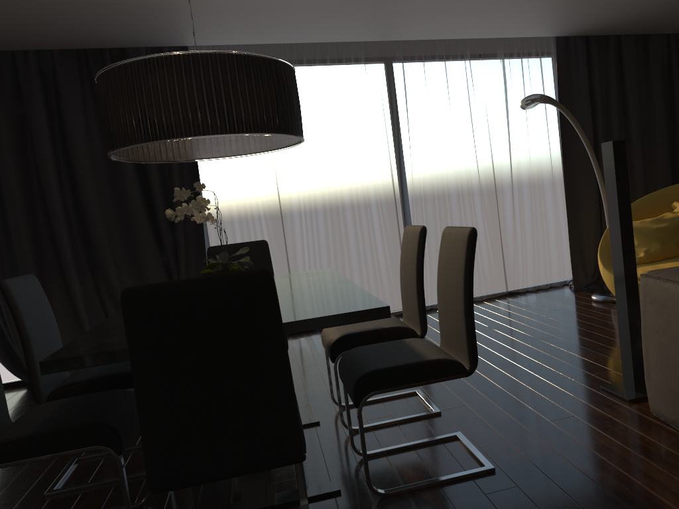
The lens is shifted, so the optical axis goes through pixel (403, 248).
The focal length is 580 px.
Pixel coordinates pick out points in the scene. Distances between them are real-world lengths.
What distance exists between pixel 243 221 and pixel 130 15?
1.92 metres

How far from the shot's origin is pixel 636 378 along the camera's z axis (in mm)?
2921

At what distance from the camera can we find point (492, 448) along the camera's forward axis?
2.51m

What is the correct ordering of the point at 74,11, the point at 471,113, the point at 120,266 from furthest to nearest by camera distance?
the point at 471,113 > the point at 120,266 > the point at 74,11

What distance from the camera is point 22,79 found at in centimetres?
437

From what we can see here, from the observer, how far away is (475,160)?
585 cm

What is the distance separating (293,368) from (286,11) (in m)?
2.52

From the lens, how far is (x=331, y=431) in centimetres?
292

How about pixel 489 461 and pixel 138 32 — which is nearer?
pixel 489 461

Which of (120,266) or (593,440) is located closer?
(593,440)

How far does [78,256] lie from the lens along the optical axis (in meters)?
4.60

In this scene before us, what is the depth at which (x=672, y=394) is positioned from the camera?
7.66 ft

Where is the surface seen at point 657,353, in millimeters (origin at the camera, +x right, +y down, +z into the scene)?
(1052, 435, 2419)

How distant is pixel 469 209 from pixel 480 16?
6.25ft

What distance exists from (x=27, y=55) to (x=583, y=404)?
4567 millimetres

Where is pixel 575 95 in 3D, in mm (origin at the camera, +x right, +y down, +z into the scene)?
(1737, -1542, 5878)

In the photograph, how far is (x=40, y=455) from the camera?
74.7 inches

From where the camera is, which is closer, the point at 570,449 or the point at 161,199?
the point at 570,449

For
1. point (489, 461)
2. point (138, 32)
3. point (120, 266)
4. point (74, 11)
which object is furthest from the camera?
point (120, 266)

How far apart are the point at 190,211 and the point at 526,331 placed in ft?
9.46

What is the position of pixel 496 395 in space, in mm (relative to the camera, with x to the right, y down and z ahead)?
(502, 794, 3144)

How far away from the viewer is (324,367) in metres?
4.14

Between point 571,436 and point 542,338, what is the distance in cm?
173
